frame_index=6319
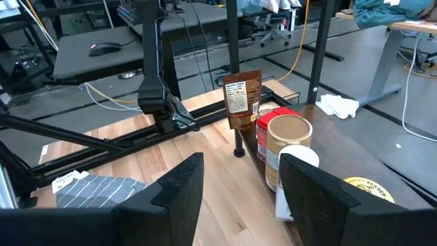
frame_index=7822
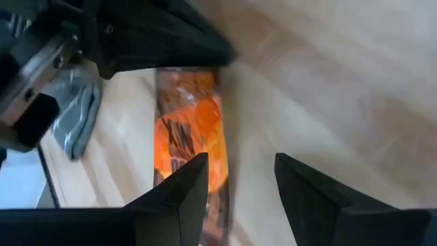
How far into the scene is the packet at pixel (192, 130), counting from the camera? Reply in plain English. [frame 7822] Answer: Somewhere near 147 mm.
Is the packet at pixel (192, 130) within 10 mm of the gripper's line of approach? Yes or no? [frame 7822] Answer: no
